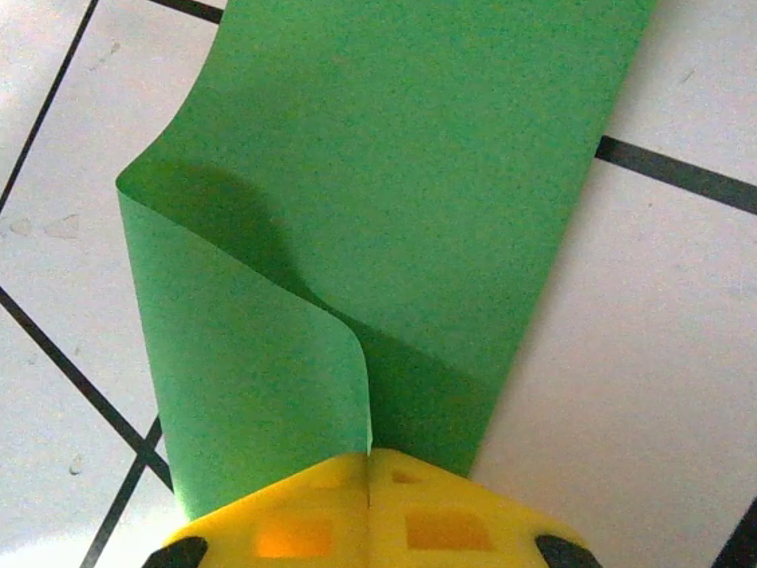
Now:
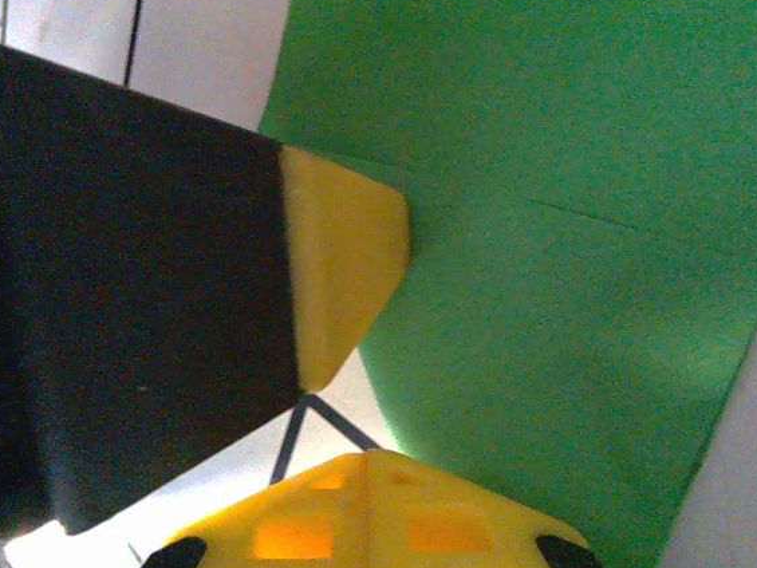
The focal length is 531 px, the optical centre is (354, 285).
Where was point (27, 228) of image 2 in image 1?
out of view
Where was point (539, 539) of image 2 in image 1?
on the gripper
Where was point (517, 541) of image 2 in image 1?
on the gripper
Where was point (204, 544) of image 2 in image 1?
on the gripper
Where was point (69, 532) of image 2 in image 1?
out of view
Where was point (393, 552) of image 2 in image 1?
on the gripper
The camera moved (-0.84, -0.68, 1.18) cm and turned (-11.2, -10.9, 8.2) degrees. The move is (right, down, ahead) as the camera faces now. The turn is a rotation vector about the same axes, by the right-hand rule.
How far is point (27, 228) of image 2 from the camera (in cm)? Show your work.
Match in image 1: out of view, so can't triangulate
Estimated depth ~ 5.6 cm
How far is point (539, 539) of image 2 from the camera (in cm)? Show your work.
Match in image 1: it moves with the camera, so can't triangulate
Estimated depth ~ 6.2 cm
